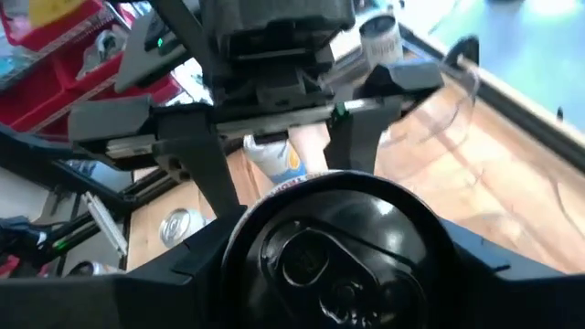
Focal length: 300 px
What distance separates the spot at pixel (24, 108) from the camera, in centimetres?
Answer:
about 209.2 cm
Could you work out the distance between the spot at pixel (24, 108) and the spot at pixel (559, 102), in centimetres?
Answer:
about 321.2 cm
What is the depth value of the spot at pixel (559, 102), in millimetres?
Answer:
about 1298 mm
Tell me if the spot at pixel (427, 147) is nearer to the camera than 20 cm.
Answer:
no
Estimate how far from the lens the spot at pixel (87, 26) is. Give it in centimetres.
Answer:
about 182.3 cm
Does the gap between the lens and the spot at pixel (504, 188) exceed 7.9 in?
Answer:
yes
